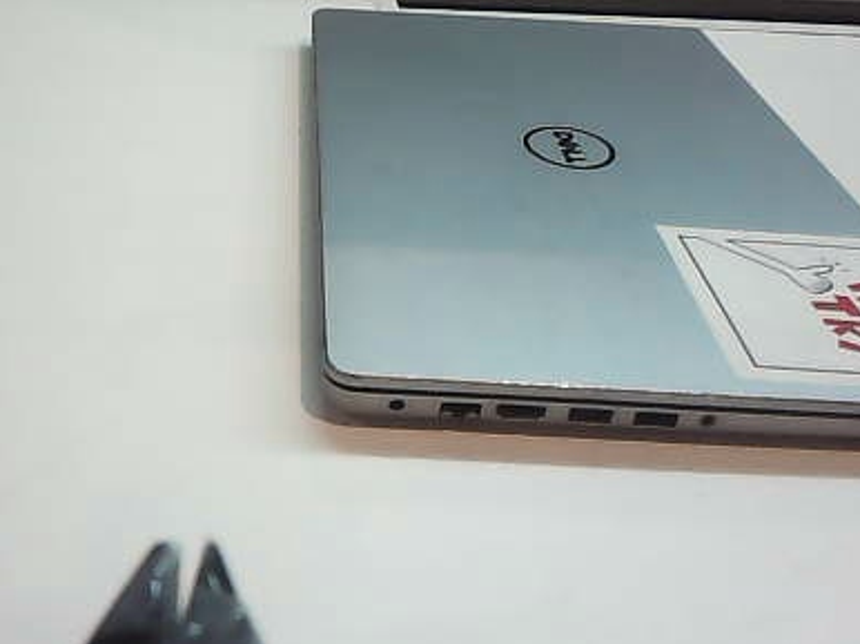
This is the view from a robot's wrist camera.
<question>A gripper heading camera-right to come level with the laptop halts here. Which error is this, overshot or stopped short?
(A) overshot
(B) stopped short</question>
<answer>(B)</answer>
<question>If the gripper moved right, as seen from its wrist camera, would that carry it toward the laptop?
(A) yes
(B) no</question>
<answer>(A)</answer>
